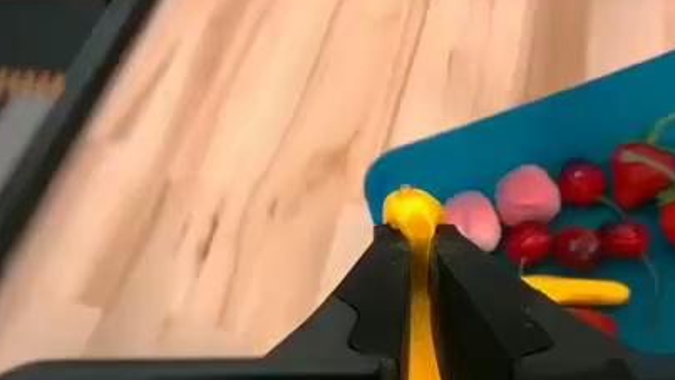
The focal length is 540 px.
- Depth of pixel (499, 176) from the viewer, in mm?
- 280 millimeters or so.
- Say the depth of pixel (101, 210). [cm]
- It's about 38.3 centimeters away.
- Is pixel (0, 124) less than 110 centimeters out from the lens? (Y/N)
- N
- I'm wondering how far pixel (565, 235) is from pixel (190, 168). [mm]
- Best guess: 245 millimeters.
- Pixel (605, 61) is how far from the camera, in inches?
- Its depth is about 12.7 inches.
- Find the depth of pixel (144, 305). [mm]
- Roughly 337 millimeters.
